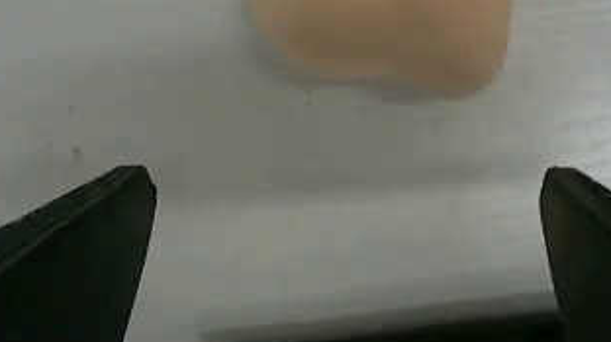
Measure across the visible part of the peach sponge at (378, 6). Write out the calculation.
Real size ≈ 5.6 cm
Endpoints: (247, 6), (512, 6)
Size in the image = 512 - 247 = 265 px
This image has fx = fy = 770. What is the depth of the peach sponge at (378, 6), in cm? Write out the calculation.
Distance = focal length × real size / size in the image = 770 × 5.6 / 265 = 16.3 cm
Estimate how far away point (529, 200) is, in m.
0.193
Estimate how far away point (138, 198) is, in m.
0.140
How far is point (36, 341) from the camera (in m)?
0.098
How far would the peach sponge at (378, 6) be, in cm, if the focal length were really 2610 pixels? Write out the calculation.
Distance = focal length × real size / size in the image = 2610 × 5.6 / 265 = 55.2 cm
